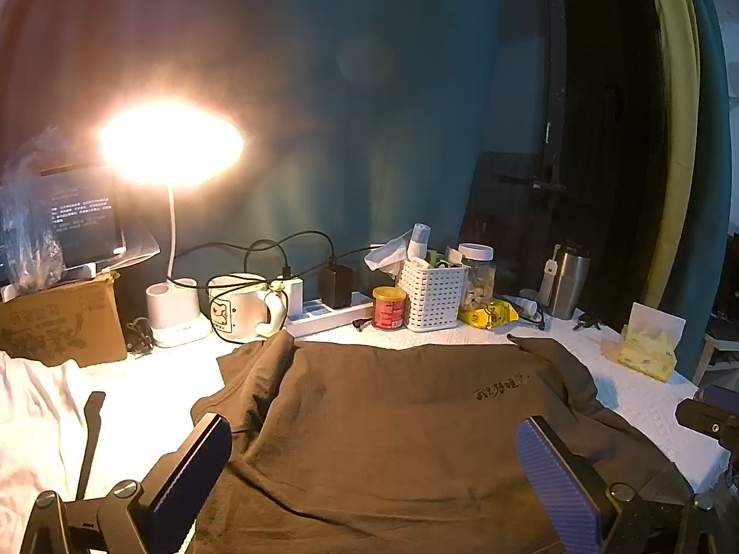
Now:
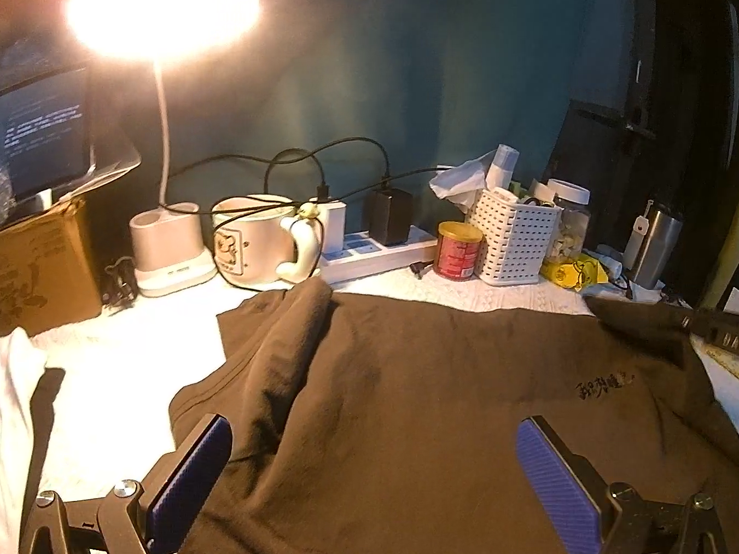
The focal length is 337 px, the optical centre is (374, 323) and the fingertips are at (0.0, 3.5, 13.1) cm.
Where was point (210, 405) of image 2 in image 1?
[218, 407]
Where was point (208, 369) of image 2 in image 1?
[215, 390]
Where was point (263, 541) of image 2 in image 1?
[254, 475]
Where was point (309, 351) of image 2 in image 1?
[280, 375]
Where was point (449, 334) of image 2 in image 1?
[373, 362]
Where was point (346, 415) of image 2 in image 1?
[303, 410]
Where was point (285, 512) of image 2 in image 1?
[266, 461]
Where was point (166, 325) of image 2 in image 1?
[177, 366]
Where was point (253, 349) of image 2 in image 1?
[244, 375]
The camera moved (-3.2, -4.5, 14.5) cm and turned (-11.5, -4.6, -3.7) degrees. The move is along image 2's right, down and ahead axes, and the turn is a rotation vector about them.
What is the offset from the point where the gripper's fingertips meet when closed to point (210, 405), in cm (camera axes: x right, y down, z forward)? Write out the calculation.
Match in image 1: (218, 407)
Lens distortion: noticeable, but triangulation still works here
Corrected for the turn = (218, 407) rotated by (11.5, 4.6, 3.7) degrees = (251, 327)
Shift in y = 327 - 405 = -78 px
Pixels from centre = 327 - 323 = 4 px
Depth = (focal length × move down - pixels from centre × move ahead) / shift = (337 × (-4.5) - 4 × 14.5) / (-78) = (-1516.5 - 58) / (-78) = -1574.5 / (-78) = 20.2 cm
Right of the camera ≈ -10.9 cm
Down from the camera ≈ 5.5 cm
Offset = (right, down, depth) - fingertips = (-10.9, 5.5, 20.2) - (0.0, 3.5, 13.1) = (-10.9, 2.0, 7.1) cm
Is that point where the fingertips would close? no
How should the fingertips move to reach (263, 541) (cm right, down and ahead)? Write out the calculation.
Match in image 1: (254, 475)
Lens distortion: too large to triangulate
Depth ≈ 14.8 cm
Right of the camera ≈ -6.0 cm
Down from the camera ≈ 11.8 cm
Offset = (right, down, depth) - fingertips = (-6.0, 11.8, 14.8) - (0.0, 3.5, 13.1) = (-6.0, 8.3, 1.7) cm
Is that point where the fingertips would close? no
